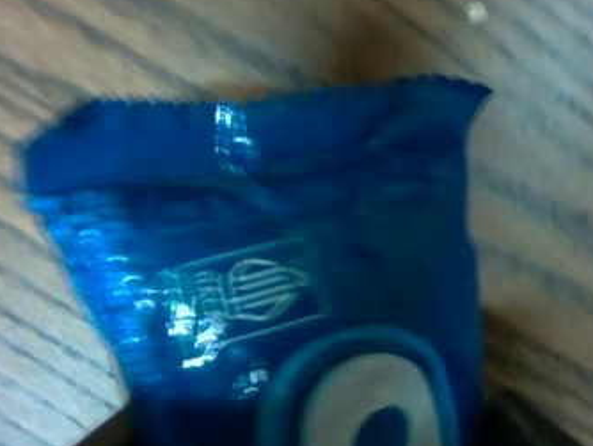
the blue packet near (279, 331) position wrt fingertips (mm; positive means right and up and forward): -6, 27, -13
